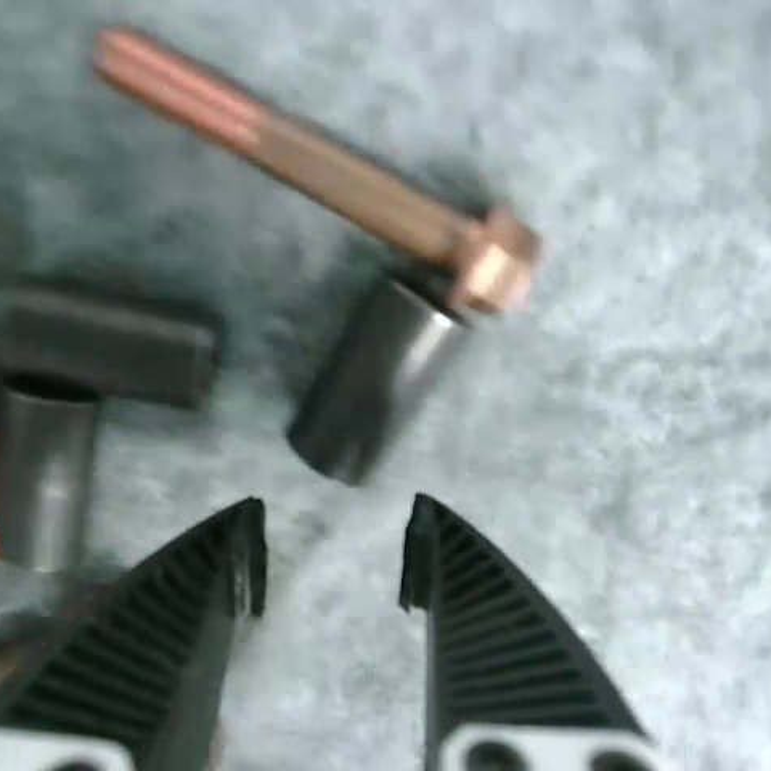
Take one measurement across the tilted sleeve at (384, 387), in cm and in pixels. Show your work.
Real span ≈ 1.8 cm
Edge pixels: (330, 350), (417, 410)
Span in the image = √((417 - 330)² + (410 - 350)²) = 106 px
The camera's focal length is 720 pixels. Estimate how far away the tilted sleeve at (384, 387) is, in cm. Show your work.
Distance from the camera = focal length × real span / span in the image = 720 × 1.8 / 106 = 12.2 cm
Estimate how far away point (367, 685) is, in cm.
14.9
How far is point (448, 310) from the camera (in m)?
0.118
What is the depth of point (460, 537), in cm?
11.2
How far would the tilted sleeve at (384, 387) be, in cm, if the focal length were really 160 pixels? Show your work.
Distance from the camera = focal length × real span / span in the image = 160 × 1.8 / 106 = 2.7 cm
